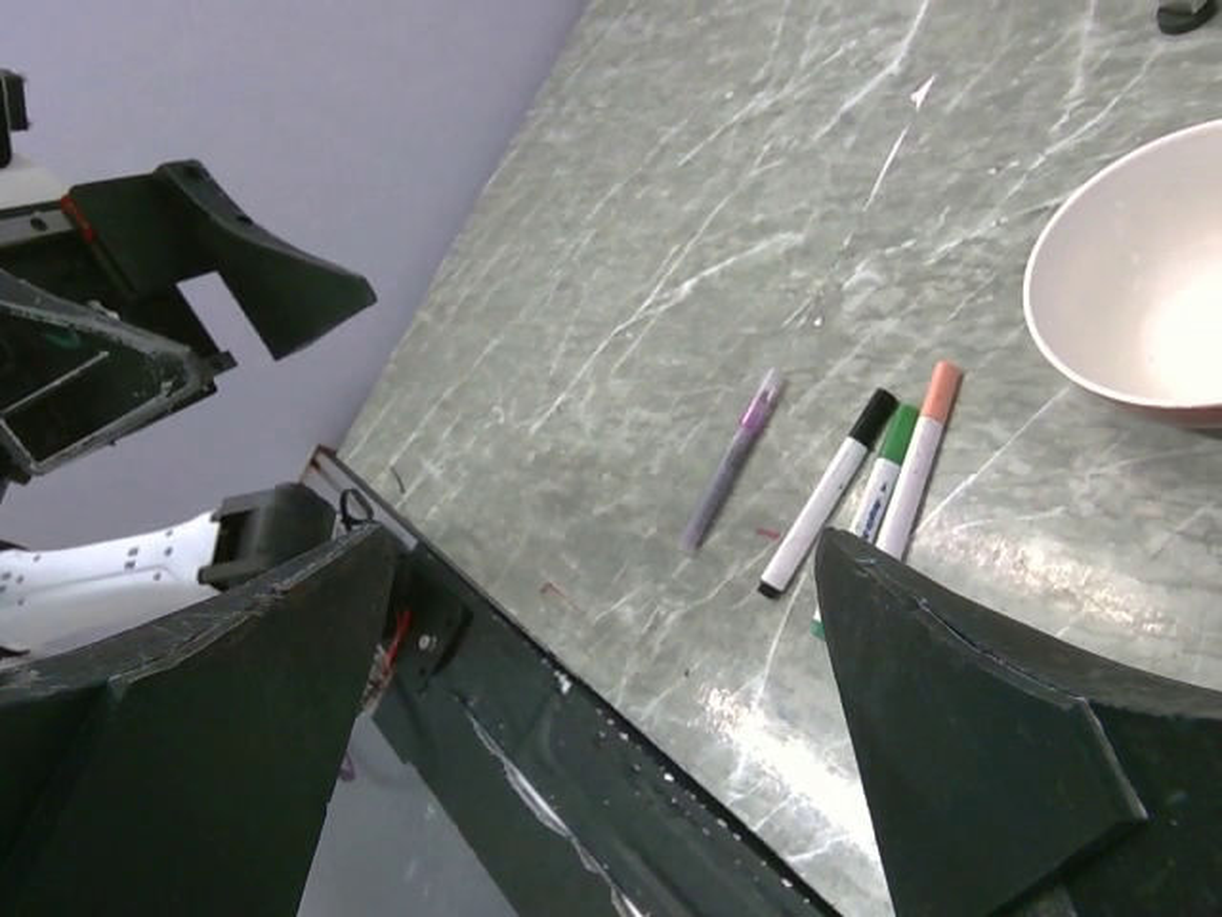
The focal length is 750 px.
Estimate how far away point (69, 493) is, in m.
0.699
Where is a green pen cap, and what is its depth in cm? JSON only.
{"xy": [898, 438], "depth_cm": 37.0}
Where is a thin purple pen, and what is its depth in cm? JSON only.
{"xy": [766, 400], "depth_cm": 44.2}
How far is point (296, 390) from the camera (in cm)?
79.9
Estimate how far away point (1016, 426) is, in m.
0.341
